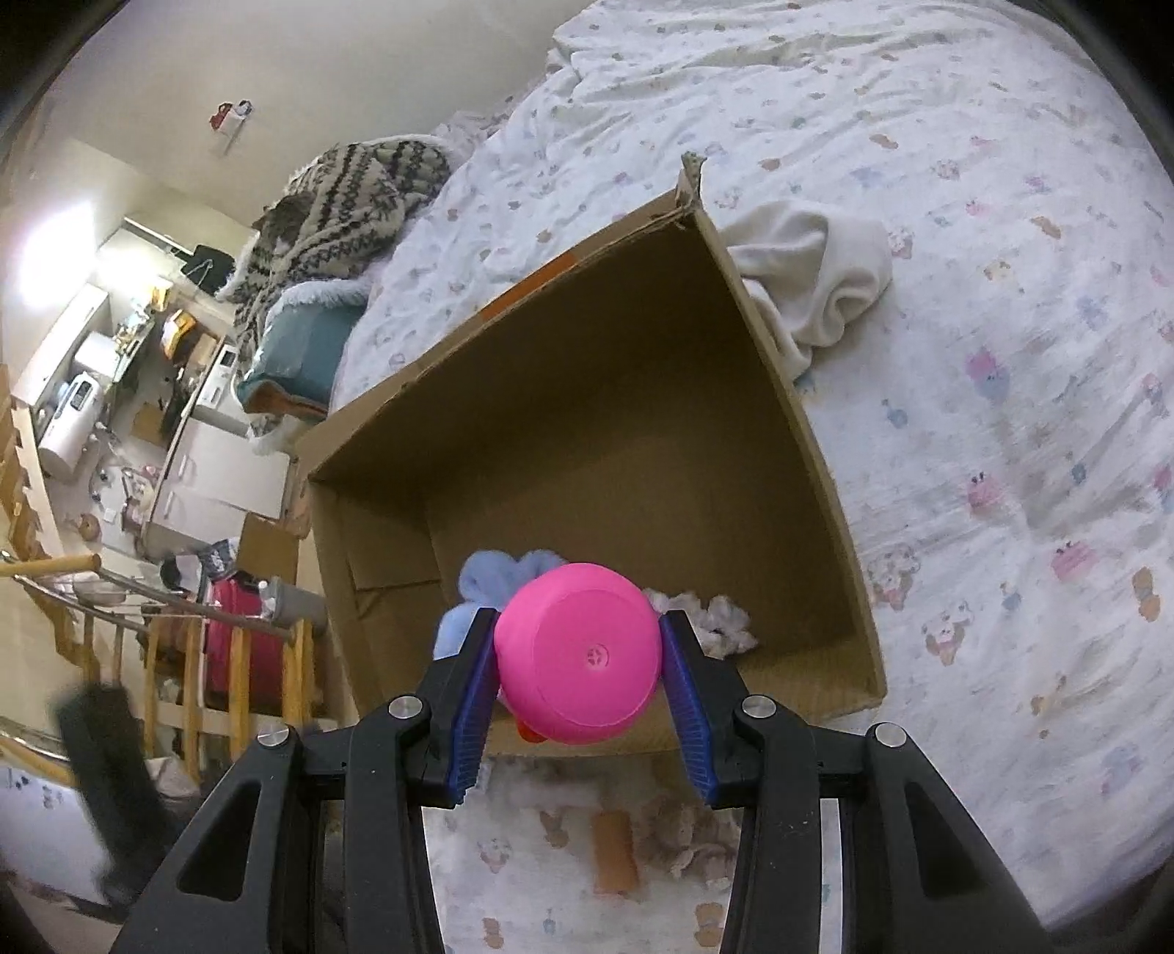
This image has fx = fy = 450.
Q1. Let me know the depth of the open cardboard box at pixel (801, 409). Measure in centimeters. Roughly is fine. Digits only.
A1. 12

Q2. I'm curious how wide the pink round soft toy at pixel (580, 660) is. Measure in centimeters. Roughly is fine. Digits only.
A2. 4

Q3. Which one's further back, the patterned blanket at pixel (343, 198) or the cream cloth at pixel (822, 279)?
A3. patterned blanket

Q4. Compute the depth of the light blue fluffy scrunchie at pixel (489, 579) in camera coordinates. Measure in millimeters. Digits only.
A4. 246

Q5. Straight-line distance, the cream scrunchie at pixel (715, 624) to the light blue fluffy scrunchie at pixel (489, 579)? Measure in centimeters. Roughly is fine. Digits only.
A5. 12

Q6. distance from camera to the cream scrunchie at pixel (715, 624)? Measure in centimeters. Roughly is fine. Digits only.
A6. 21

